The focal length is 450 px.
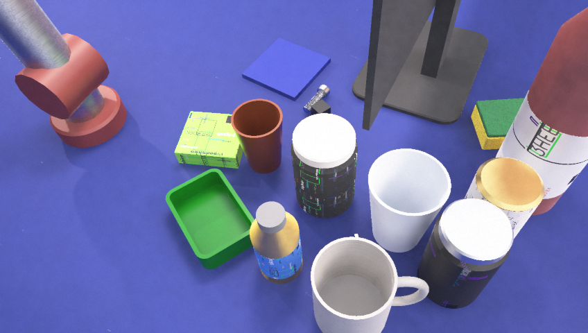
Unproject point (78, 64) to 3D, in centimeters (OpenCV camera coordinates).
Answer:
(-29.2, -13.9, 60.4)

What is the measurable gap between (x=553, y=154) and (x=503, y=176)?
2.48 inches

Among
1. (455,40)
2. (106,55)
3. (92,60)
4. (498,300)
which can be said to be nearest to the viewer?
(498,300)

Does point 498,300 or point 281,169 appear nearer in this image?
point 498,300

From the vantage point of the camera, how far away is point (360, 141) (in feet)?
2.13

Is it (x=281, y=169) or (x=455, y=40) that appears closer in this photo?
(x=281, y=169)

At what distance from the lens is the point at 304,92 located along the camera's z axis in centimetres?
71.4

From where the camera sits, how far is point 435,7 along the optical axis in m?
0.61

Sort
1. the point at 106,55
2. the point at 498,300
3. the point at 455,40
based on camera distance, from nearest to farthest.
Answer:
the point at 498,300, the point at 455,40, the point at 106,55

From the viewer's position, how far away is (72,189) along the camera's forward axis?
63.2cm

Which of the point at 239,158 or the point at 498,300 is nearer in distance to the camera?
the point at 498,300

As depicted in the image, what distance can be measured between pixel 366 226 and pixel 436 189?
110 mm

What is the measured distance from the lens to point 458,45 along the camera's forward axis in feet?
2.43

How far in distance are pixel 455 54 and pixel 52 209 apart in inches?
25.77

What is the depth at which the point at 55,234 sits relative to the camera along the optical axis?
1.940 ft

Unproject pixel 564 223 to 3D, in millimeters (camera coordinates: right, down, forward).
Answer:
(335, 71, 551)

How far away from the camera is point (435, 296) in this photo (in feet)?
1.59

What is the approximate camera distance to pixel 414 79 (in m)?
0.70

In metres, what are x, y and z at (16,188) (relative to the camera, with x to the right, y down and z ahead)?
(-0.399, 0.031, 0.640)

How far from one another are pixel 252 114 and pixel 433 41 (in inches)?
11.37

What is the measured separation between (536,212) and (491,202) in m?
0.16

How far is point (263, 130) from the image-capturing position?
621mm

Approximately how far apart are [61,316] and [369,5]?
2.322 feet
